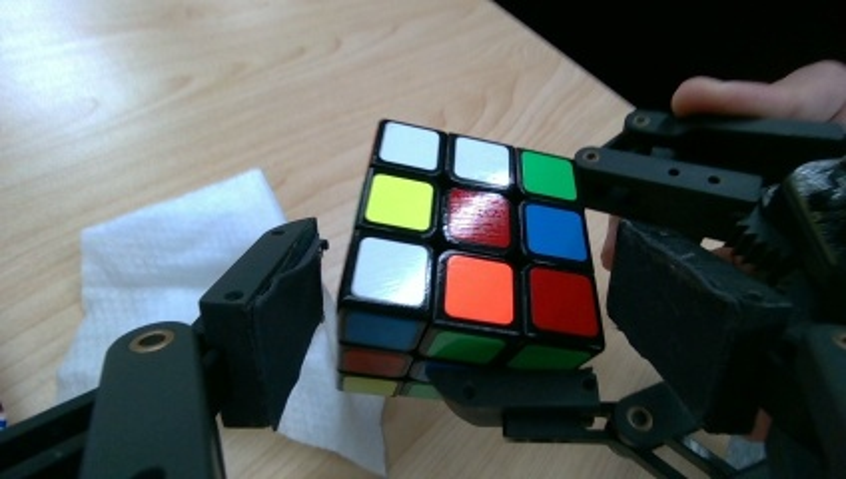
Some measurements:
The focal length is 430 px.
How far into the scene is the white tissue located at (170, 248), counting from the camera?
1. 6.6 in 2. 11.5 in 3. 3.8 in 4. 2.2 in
1

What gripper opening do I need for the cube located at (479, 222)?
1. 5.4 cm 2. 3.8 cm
1

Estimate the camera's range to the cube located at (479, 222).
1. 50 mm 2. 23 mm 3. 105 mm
3

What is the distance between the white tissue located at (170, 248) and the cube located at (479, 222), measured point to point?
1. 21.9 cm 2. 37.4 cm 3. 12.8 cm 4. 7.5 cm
3

